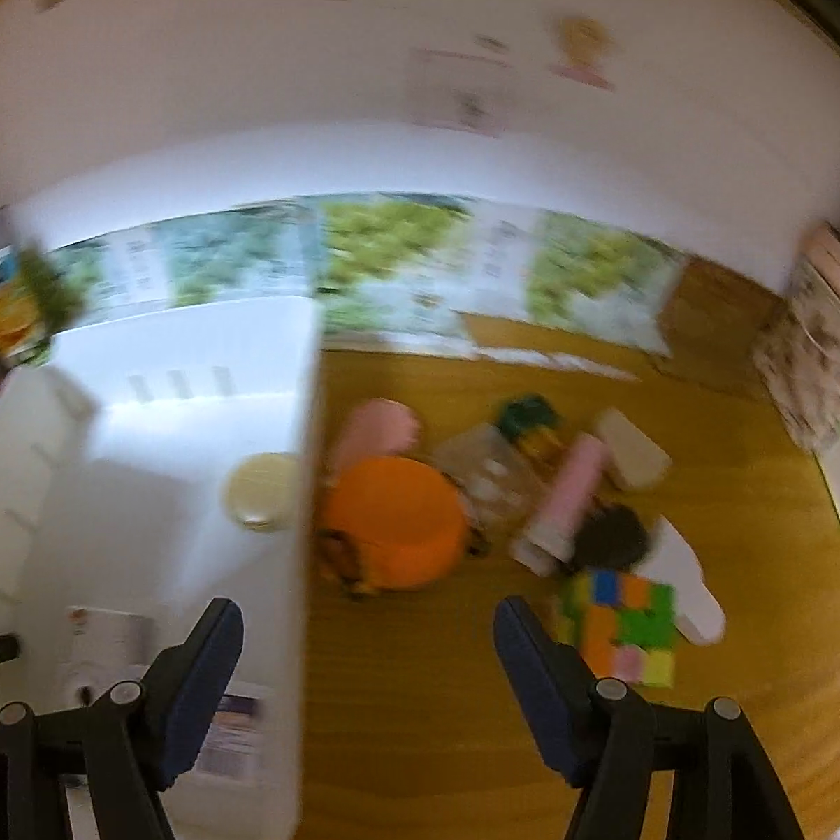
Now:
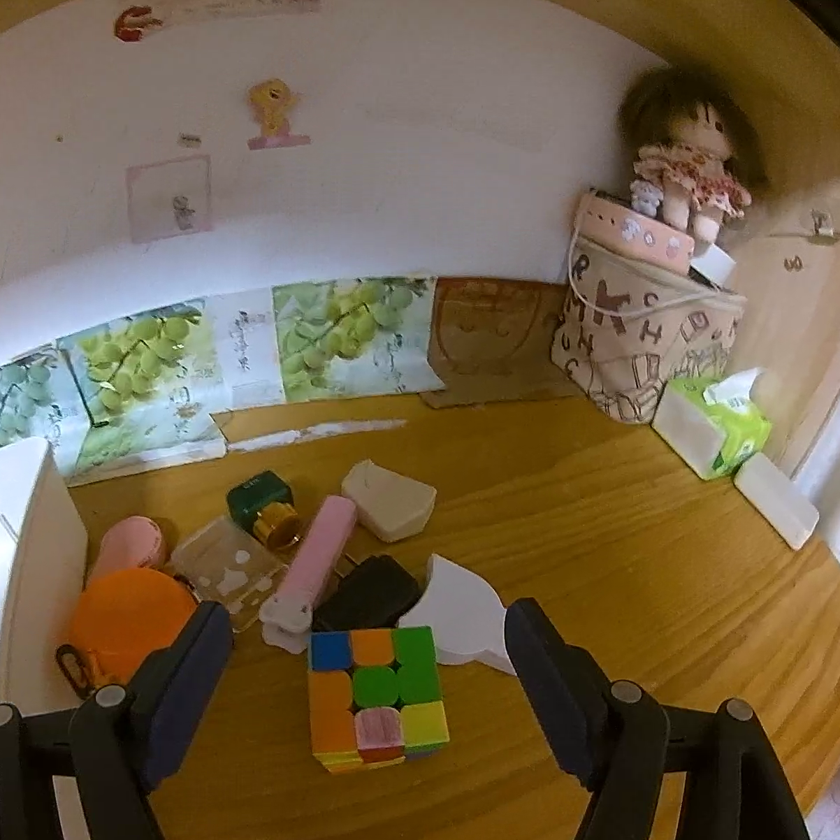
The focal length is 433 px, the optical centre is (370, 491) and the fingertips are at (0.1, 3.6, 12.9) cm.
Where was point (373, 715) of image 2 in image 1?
[626, 651]
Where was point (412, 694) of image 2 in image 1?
[653, 641]
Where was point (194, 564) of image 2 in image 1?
[454, 464]
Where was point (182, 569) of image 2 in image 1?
[445, 467]
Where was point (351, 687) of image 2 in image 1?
[616, 622]
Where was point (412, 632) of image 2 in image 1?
[662, 588]
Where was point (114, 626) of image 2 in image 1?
[391, 518]
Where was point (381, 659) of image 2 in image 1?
[639, 604]
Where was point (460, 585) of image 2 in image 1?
[678, 552]
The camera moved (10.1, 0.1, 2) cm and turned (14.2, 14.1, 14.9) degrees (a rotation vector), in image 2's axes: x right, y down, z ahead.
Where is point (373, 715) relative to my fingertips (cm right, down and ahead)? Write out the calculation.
In image 1: (626, 651)
Lens distortion: too large to triangulate
Depth: about 15.8 cm
Right of the camera: about 0.1 cm
Down from the camera: about 9.0 cm
From the fingertips = (right, down, depth) - fingertips = (0.1, 9.0, 15.8) - (0.1, 3.6, 12.9) = (0.0, 5.4, 2.9) cm
Between the fingers? no
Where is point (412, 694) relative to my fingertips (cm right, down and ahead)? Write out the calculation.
In image 1: (653, 641)
Lens distortion: too large to triangulate
Depth: about 16.5 cm
Right of the camera: about 1.8 cm
Down from the camera: about 8.5 cm
From the fingertips = (right, down, depth) - fingertips = (1.8, 8.5, 16.5) - (0.1, 3.6, 12.9) = (1.7, 4.9, 3.6) cm
Between the fingers? no
